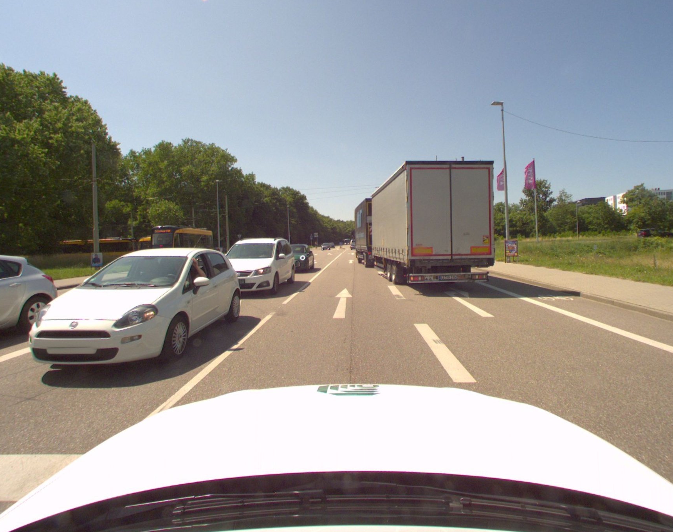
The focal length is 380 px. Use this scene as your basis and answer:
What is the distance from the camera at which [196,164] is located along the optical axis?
2864 inches

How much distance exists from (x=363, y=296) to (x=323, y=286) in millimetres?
2784

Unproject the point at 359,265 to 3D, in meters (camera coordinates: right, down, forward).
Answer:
(1.44, -0.04, 23.72)

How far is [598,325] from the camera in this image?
6.74 metres

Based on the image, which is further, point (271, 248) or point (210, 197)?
point (210, 197)

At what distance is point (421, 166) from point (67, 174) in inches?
1384

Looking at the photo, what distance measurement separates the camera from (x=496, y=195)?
1026 cm

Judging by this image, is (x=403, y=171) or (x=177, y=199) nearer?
(x=403, y=171)

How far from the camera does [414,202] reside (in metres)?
10.2

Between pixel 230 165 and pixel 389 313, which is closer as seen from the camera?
pixel 389 313

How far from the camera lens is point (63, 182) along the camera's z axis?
34.0 metres

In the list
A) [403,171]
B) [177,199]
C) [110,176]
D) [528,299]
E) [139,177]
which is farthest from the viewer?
[139,177]

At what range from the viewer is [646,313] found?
7.77 meters

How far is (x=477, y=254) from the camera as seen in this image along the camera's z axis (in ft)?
34.0

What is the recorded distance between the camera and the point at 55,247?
144 feet

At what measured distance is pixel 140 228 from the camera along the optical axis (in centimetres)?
7915

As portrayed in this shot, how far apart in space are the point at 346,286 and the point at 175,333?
27.4 ft

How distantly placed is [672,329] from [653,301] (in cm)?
247

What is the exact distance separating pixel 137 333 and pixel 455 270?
9.53 meters

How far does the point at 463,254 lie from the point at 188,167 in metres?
68.9

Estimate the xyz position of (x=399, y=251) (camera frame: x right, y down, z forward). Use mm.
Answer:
(1873, -439, 11069)

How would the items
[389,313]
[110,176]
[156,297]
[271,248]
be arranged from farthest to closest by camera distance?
[110,176], [271,248], [389,313], [156,297]

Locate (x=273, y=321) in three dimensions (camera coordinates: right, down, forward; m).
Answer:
(-1.24, 1.07, 7.60)
